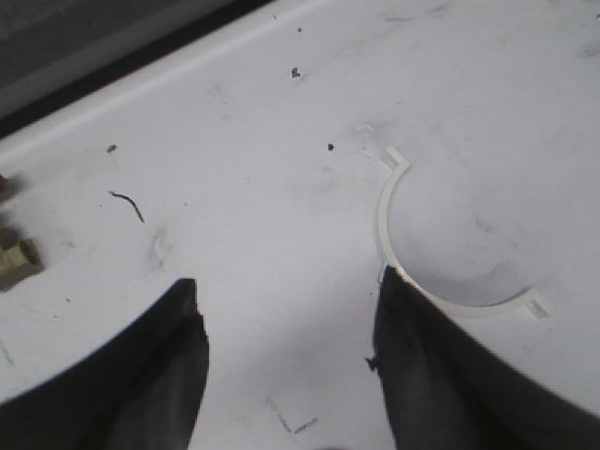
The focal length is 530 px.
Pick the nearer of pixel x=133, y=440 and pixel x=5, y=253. The nearer one is pixel x=133, y=440.
